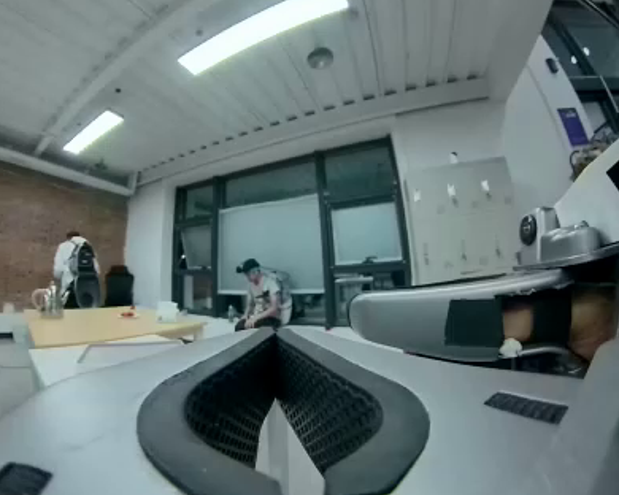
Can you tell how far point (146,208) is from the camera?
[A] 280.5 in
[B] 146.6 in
B
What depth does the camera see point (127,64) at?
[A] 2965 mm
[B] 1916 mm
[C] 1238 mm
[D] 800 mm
C
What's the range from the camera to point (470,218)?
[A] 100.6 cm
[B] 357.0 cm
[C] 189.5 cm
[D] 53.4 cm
C
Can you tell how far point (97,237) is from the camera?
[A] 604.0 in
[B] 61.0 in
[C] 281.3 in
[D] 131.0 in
D
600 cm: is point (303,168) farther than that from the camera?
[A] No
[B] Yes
A
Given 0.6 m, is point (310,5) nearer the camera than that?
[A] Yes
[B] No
B
